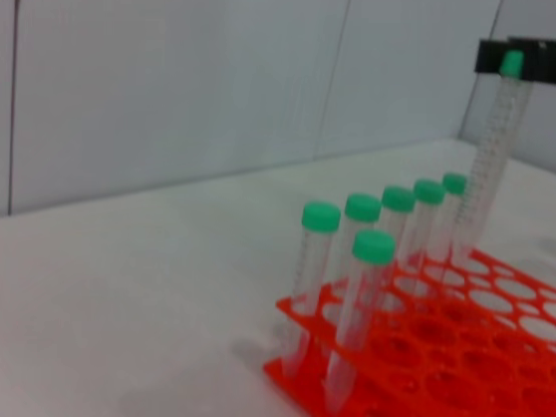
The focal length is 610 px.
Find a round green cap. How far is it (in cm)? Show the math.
Pixel: (374, 246)
Opposite edges: (353, 243), (393, 251)
Size in pixels = sqrt((393 - 353)^2 + (251 - 243)^2) = 41 px
Real size ≈ 2.0 cm
Distance = focal length * real size / size in pixels = 610 * 2.0 / 41 = 29.8 cm
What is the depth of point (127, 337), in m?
0.394
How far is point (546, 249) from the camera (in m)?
0.662
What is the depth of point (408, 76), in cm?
87.0
